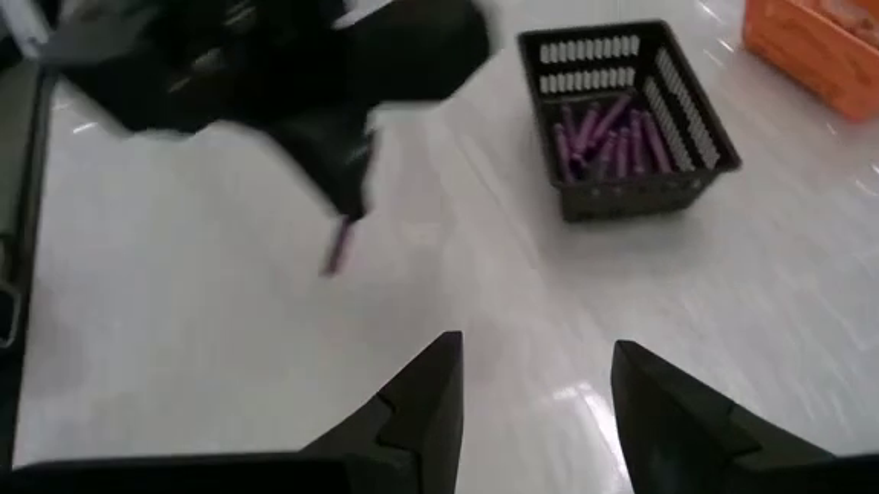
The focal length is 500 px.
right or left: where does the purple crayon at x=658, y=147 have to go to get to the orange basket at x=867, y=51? right
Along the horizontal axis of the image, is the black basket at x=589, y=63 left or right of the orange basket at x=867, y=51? left
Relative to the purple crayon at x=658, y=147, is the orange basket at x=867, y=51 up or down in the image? up
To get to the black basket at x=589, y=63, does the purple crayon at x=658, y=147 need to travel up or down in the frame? up
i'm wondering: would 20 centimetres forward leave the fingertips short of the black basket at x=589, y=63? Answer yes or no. yes
